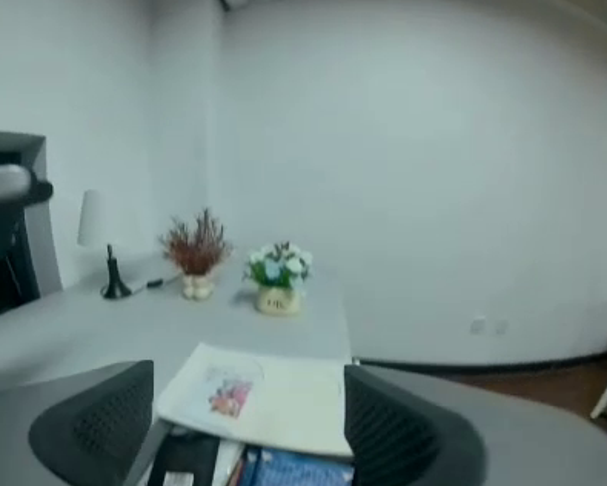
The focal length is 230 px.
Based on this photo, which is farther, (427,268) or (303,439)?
(427,268)

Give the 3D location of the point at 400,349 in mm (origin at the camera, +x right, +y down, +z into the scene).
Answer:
(570, 588, 1252)

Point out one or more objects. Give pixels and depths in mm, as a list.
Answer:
- black packet (182, 466): 152 mm

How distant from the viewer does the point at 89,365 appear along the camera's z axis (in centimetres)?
28.8

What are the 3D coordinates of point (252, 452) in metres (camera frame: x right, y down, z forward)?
(-0.041, 0.225, 0.191)

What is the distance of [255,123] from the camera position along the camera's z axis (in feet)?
3.775

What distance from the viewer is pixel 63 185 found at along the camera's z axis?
22.67 inches

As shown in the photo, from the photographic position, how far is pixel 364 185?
1139mm

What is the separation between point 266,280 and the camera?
0.581 meters

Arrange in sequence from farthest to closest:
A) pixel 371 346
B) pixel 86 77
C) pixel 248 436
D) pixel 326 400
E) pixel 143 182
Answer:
pixel 371 346, pixel 143 182, pixel 86 77, pixel 326 400, pixel 248 436

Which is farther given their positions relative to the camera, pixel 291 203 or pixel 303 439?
pixel 291 203

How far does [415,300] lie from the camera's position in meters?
1.194

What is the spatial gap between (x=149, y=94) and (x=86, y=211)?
0.916m

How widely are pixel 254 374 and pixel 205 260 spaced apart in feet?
1.443

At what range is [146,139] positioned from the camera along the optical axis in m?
1.005

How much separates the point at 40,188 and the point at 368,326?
4.551ft

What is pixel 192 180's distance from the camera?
1.047 m

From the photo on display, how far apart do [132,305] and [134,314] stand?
7.3 cm
